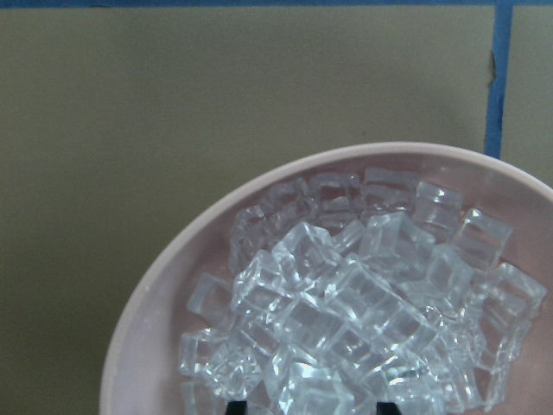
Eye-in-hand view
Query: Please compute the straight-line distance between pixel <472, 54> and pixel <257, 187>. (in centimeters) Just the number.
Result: 16.6
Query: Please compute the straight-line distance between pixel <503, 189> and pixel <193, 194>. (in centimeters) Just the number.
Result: 15.0
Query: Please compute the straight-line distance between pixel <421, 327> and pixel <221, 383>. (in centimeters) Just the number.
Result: 9.4
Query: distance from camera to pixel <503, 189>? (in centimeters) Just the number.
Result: 14.7
